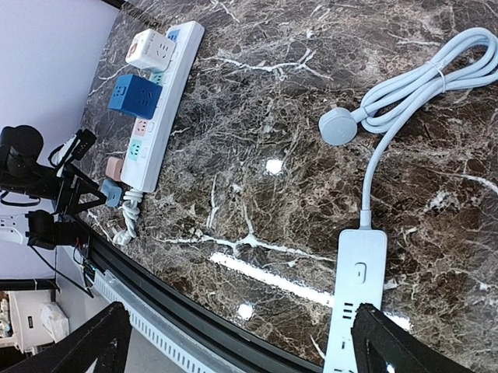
Looking at this photo, what's the depth of the white power strip located at (x=149, y=137)? Answer in a sentence.

The depth is 15.8 inches.

Looking at the gripper, is the plug located at (x=338, y=124) off to its left or its right? Answer in a sentence.

It's right for the plug located at (x=338, y=124).

Which vertical adjustment, up or down in the camera picture, aims the jaws straight at the white cube adapter located at (x=151, y=50)? Tell me briefly.

In the picture, up.

Does the white cube adapter located at (x=151, y=50) lie on the left-hand or right-hand side of the gripper? Tell me briefly.

Left, as far as I can tell.

If the hand keeps moving straight where it points, how far until the fingertips are level with the white cube adapter located at (x=151, y=50)? Tell me briefly.

Roughly 14.2 inches.

